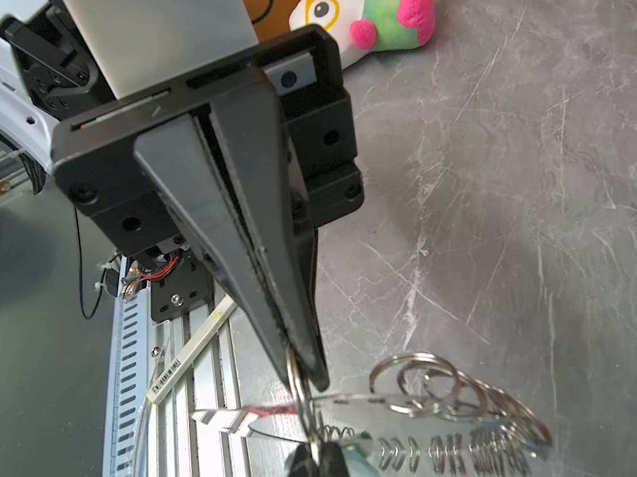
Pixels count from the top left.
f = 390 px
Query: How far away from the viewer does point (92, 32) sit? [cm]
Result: 10.9 centimetres
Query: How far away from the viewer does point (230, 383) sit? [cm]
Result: 34.7 centimetres
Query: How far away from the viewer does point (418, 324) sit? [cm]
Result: 31.8 centimetres
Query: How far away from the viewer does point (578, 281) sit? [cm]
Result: 29.4 centimetres
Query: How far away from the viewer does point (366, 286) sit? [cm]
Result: 35.2 centimetres
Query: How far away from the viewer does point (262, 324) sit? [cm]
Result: 9.3 centimetres
